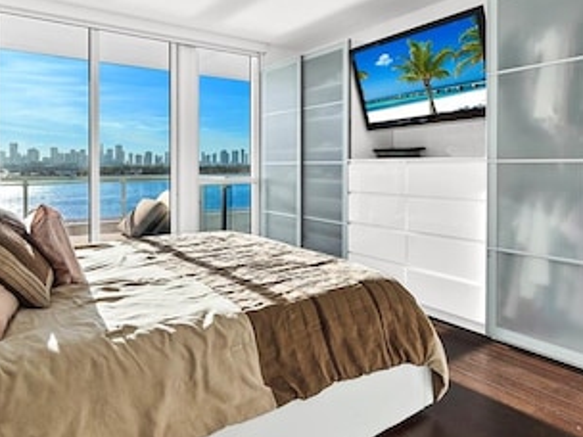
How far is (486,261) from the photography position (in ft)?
10.8

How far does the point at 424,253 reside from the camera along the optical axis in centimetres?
371

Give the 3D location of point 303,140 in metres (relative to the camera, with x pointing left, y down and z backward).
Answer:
(-0.13, -0.84, -4.79)

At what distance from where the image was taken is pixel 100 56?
4107 mm

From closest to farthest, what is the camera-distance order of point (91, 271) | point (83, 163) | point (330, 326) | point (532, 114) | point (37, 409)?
point (37, 409)
point (330, 326)
point (91, 271)
point (532, 114)
point (83, 163)

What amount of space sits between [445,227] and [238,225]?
2.52 m

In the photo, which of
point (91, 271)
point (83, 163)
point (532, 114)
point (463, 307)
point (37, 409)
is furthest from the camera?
point (83, 163)

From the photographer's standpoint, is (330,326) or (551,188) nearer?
(330,326)

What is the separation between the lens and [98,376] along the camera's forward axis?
144 centimetres

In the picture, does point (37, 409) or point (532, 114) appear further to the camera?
point (532, 114)

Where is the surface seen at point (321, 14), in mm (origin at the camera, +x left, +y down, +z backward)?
(-266, -1865, -3986)

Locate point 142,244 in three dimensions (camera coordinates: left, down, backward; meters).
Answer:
(1.02, 0.16, -3.17)

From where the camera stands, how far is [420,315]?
229cm

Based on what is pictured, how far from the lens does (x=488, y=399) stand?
2504mm

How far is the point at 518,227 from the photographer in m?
3.10

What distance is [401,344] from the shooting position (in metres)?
2.17

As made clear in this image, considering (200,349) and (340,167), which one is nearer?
(200,349)

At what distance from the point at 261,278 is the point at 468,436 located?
1.17 metres

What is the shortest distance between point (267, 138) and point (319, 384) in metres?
3.71

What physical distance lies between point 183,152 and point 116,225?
97 cm

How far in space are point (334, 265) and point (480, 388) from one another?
1.04 metres

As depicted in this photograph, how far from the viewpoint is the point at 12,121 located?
3.81m

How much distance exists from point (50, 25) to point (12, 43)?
35cm
